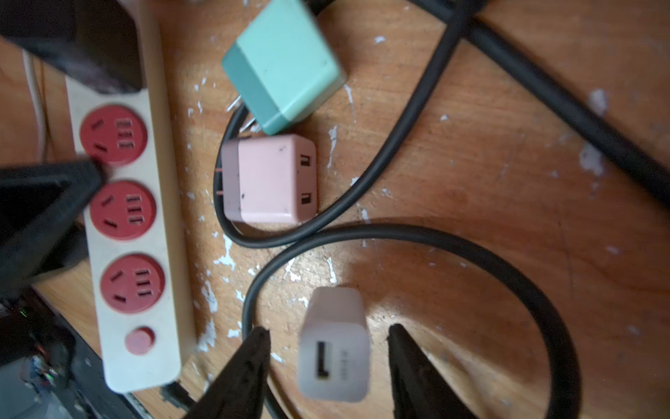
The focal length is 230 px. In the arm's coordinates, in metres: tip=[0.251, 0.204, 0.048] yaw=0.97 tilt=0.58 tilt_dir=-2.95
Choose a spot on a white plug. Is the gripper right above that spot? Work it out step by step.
White plug: at (333, 344)
Going straight down, the gripper lands at: (329, 338)
Offset right in the picture ≈ 0.006 m
Offset up in the picture ≈ 0.004 m
Picture right, in the arm's axes = (cos(yaw), sin(yaw)) = (cos(0.97), sin(0.97)) = (0.565, 0.825)
Picture up, in the arm's axes = (-sin(yaw), cos(yaw)) = (-0.825, 0.565)
Move = offset right * picture right + offset up * picture up = 0.006 * (0.565, 0.825) + 0.004 * (-0.825, 0.565) = (0.000, 0.007) m
New position = tip + move = (0.251, 0.204) + (0.000, 0.007) = (0.251, 0.211) m
Length of the move = sqrt(0.000^2 + 0.007^2) = 0.007 m
Lined up (within 0.02 m)? 0.007 < 0.02, so yes
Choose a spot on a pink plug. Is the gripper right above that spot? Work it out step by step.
Pink plug: at (268, 179)
Going straight down, the gripper lands at: (329, 338)
Offset right in the picture ≈ -0.036 m
Offset up in the picture ≈ 0.060 m
Picture right, in the arm's axes = (cos(yaw), sin(yaw)) = (cos(0.97), sin(0.97)) = (0.565, 0.825)
Picture up, in the arm's axes = (-sin(yaw), cos(yaw)) = (-0.825, 0.565)
Move = offset right * picture right + offset up * picture up = -0.036 * (0.565, 0.825) + 0.060 * (-0.825, 0.565) = (-0.070, 0.004) m
New position = tip + move = (0.251, 0.204) + (-0.070, 0.004) = (0.181, 0.208) m
Length of the move = sqrt((-0.070)^2 + 0.004^2) = 0.070 m
Lined up (within 0.02 m)? 0.070 >= 0.02, so no
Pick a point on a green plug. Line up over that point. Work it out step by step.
Green plug: at (282, 65)
Going straight down, the gripper lands at: (329, 338)
Offset right in the picture ≈ -0.025 m
Offset up in the picture ≈ 0.105 m
Picture right, in the arm's axes = (cos(yaw), sin(yaw)) = (cos(0.97), sin(0.97)) = (0.565, 0.825)
Picture up, in the arm's axes = (-sin(yaw), cos(yaw)) = (-0.825, 0.565)
Move = offset right * picture right + offset up * picture up = -0.025 * (0.565, 0.825) + 0.105 * (-0.825, 0.565) = (-0.101, 0.039) m
New position = tip + move = (0.251, 0.204) + (-0.101, 0.039) = (0.150, 0.243) m
Length of the move = sqrt((-0.101)^2 + 0.039^2) = 0.108 m
Lined up before the move (within 0.02 m)? 0.108 >= 0.02, so no
